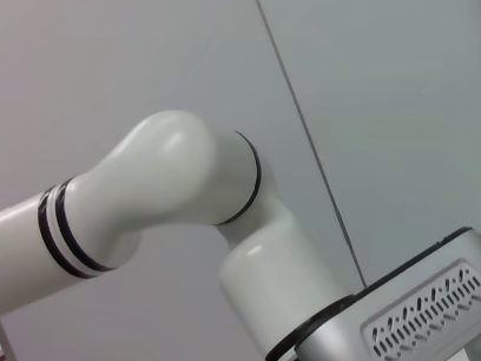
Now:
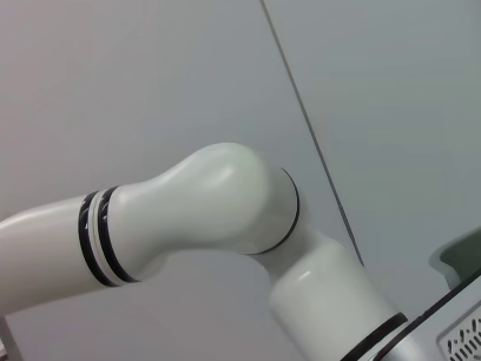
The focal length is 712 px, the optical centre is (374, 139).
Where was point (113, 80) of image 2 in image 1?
[111, 84]
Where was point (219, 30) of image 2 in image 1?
[218, 34]
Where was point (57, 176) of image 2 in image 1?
[54, 180]
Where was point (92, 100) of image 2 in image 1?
[90, 104]
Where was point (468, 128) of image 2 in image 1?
[467, 134]
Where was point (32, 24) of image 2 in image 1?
[30, 27]
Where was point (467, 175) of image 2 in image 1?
[466, 181]
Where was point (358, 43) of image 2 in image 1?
[357, 48]
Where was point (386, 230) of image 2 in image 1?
[383, 236]
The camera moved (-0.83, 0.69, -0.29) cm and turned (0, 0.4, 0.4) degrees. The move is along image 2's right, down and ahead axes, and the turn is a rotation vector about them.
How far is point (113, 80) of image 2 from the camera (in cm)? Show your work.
In image 1: (111, 84)
Lens distortion: small
Without the rotation = (111, 84) rotated by (0, -0.4, -0.4) degrees = (105, 86)
Disparity in x = 105 - 113 = -8 px, too small to triangulate
Estimated depth ≈ 77.3 cm
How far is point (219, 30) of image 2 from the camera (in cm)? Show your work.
In image 1: (218, 34)
Lens distortion: small
Without the rotation = (218, 34) rotated by (0, -0.4, -0.4) degrees = (212, 35)
Disparity in x = 212 - 219 = -7 px, too small to triangulate
Estimated depth ≈ 78.5 cm
